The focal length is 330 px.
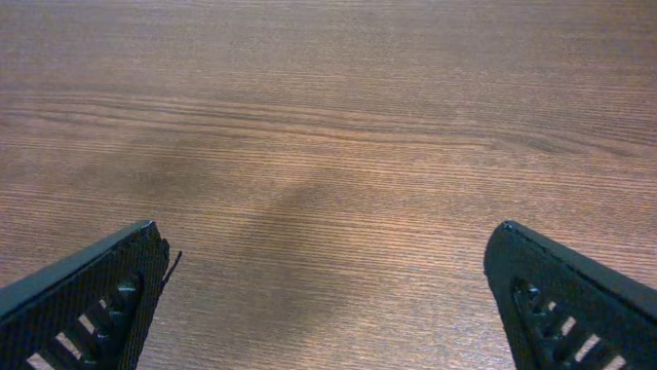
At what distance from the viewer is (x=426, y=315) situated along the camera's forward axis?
20.1 centimetres

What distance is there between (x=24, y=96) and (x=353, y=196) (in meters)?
0.348

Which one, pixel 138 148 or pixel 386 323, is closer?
pixel 386 323

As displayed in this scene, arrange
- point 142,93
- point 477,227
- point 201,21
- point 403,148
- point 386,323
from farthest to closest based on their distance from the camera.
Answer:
point 201,21, point 142,93, point 403,148, point 477,227, point 386,323

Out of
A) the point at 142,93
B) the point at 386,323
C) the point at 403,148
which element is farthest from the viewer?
the point at 142,93

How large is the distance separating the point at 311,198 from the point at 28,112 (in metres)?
0.294

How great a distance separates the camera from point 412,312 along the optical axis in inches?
7.95

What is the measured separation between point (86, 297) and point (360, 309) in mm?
161

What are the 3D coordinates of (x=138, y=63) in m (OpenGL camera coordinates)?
(-0.202, 0.130, -0.357)

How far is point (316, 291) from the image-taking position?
0.692 feet

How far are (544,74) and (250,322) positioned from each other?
349 millimetres

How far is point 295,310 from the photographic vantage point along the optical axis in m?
0.205

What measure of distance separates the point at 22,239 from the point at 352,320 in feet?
0.793

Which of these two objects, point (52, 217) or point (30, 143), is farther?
point (30, 143)

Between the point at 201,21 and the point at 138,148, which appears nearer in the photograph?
the point at 138,148

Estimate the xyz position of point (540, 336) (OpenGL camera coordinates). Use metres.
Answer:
(0.052, -0.037, -0.080)

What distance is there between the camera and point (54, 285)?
62 millimetres

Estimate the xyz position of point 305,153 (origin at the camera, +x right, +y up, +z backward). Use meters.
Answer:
(-0.017, 0.025, -0.277)

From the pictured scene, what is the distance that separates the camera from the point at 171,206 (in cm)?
25.1

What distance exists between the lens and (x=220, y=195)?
0.835ft

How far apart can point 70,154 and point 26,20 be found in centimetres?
27.3

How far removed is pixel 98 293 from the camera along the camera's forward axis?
7.3 centimetres

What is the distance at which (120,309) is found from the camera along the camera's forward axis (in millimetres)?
86
